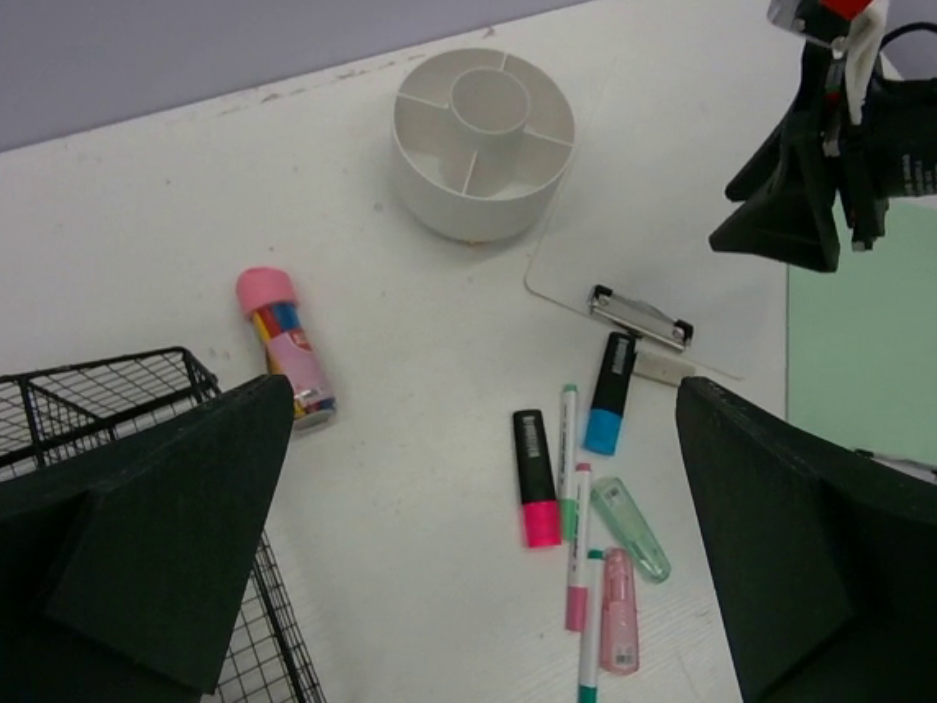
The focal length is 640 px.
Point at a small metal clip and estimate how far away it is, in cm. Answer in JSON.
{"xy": [644, 321], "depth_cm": 56.4}
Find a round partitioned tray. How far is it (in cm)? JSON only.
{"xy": [483, 120], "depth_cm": 50.3}
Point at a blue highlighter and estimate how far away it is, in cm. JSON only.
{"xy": [619, 358], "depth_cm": 53.9}
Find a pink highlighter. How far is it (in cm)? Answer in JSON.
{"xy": [619, 654], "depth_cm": 45.6}
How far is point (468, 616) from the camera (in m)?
0.460
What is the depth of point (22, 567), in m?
0.068
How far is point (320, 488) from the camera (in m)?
0.475
